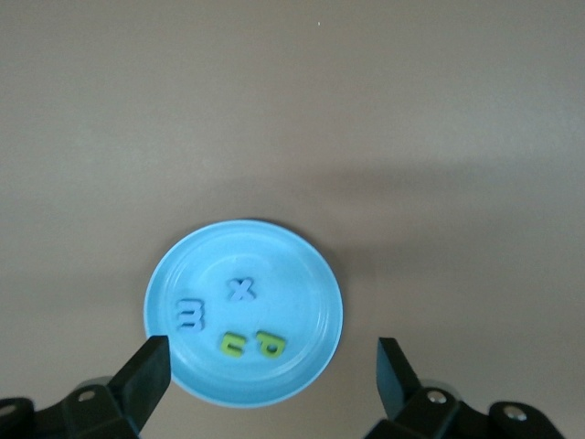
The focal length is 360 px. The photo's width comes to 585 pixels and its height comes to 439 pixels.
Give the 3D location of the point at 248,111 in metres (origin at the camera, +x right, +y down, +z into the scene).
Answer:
(-0.047, -0.111, 0.351)

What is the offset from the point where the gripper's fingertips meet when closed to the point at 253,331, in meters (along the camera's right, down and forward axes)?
(-0.035, 0.054, 0.217)

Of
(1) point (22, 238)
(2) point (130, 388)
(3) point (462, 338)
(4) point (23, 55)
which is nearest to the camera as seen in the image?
(2) point (130, 388)

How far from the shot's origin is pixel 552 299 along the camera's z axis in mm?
395

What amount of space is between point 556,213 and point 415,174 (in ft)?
0.54

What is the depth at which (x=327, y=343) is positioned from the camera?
37.0 cm

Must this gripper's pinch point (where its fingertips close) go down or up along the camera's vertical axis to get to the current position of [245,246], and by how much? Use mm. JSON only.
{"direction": "up", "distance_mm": 39}

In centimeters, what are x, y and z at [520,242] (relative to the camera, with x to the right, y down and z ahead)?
(24.6, 2.1, 38.3)

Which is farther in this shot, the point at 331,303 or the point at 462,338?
the point at 462,338

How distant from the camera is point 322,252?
1.233 feet

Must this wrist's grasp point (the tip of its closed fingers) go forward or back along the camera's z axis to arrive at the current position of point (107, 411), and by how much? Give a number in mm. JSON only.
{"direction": "back", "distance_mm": 68}

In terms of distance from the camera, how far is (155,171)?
35.6cm

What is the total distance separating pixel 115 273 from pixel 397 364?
33.3 centimetres

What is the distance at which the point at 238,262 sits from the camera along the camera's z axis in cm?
37.0

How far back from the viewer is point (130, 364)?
4.89 inches

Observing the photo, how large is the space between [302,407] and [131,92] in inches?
15.04

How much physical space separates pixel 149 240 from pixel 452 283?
0.33 metres

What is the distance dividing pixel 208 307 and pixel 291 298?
3.46 inches

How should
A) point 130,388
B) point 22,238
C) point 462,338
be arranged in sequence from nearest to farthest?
point 130,388 → point 22,238 → point 462,338

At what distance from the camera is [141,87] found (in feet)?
1.13

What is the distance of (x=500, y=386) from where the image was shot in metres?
0.41

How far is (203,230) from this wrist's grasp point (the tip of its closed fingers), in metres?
0.20

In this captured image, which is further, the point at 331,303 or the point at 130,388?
the point at 331,303

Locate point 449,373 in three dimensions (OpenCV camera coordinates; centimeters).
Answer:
(17.6, 17.2, 40.3)

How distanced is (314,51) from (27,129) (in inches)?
11.48

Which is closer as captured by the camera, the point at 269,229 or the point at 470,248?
the point at 269,229

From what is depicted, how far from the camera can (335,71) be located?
0.35 m
